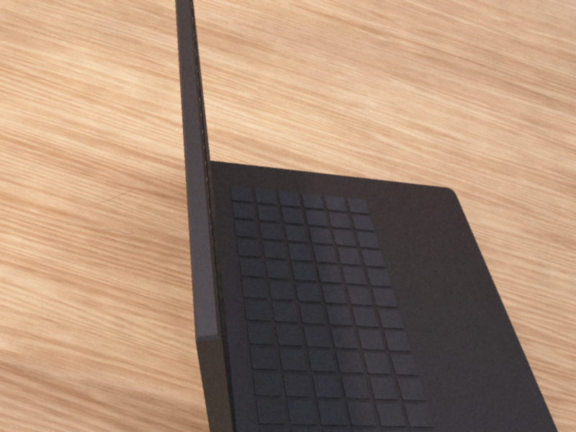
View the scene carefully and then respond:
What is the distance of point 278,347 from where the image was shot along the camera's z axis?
489 mm

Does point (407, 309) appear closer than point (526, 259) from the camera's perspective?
Yes

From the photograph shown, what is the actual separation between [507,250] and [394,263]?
12.3 cm

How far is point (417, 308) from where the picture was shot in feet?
1.792

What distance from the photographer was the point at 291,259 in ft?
1.799

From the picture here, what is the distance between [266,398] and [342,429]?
0.049 metres

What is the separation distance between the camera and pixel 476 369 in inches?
20.41

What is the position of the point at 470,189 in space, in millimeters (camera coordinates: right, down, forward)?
(164, -24, 692)

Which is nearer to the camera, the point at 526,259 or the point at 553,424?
the point at 553,424

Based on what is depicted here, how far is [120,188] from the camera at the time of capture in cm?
57.6

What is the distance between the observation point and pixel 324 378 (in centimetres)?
47.9

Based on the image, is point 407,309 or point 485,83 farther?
point 485,83

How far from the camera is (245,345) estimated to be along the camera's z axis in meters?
0.483

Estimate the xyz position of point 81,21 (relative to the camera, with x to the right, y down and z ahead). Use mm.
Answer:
(-195, -184, 728)

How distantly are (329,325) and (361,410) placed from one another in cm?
6.6

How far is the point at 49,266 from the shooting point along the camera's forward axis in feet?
1.655

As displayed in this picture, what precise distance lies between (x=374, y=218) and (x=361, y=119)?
153 millimetres
